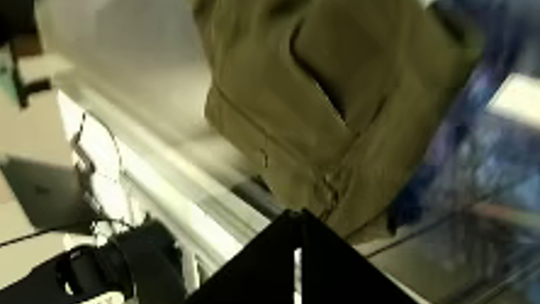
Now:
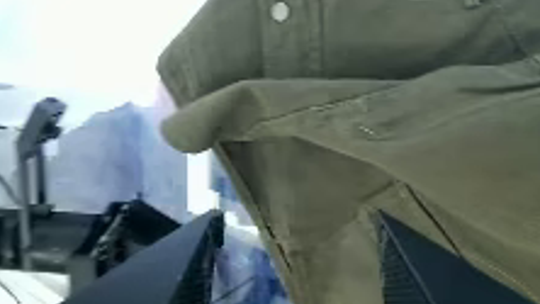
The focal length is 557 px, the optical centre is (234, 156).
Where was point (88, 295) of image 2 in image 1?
on the gripper
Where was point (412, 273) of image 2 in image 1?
on the gripper
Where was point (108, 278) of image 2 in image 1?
on the gripper
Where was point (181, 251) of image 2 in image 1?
on the gripper
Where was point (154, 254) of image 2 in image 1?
on the gripper
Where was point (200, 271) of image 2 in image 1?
on the gripper
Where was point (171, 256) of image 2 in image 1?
on the gripper
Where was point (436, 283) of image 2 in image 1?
on the gripper
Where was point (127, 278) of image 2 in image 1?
on the gripper
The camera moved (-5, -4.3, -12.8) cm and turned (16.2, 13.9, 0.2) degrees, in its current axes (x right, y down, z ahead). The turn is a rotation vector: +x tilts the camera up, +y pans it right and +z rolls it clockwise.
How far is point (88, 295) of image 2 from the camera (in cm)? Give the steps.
Same point in image 1: it moves with the camera, so can't triangulate
Depth by eye ≈ 11.0 cm
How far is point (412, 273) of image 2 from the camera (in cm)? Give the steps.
Same point in image 1: it moves with the camera, so can't triangulate
Depth by eye ≈ 13.0 cm
